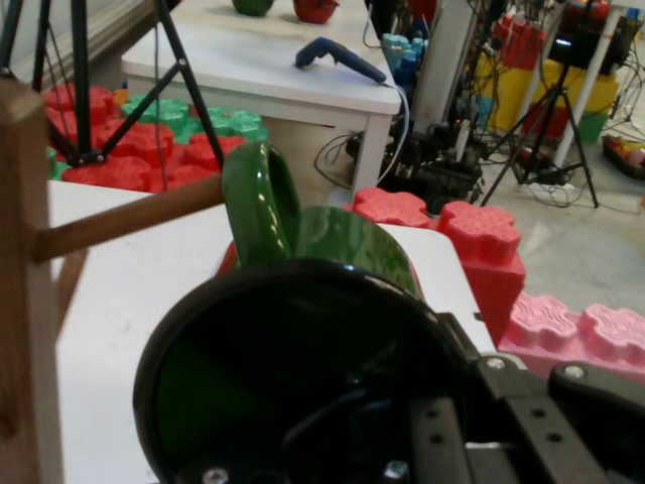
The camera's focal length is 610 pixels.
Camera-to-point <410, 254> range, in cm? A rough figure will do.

77cm.

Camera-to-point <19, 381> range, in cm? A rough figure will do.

20cm.

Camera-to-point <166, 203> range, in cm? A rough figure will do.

18cm.

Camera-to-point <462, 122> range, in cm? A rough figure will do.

222cm.

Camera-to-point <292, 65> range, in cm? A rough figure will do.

146cm.

